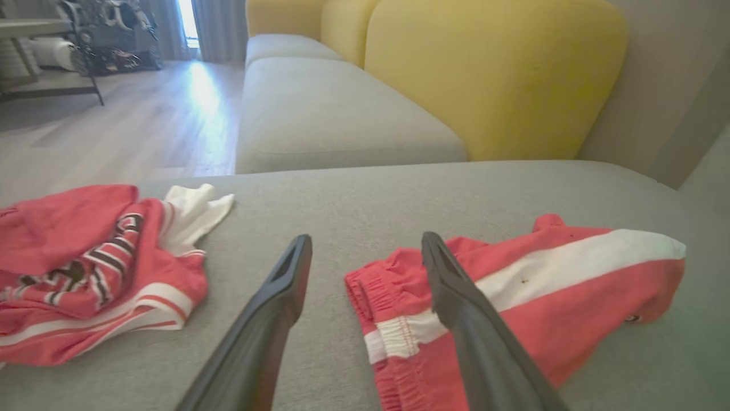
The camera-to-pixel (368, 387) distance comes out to 190 millimetres.
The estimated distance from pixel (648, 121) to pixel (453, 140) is 454 millimetres.
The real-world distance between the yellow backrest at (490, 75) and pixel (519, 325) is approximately 676 millimetres.
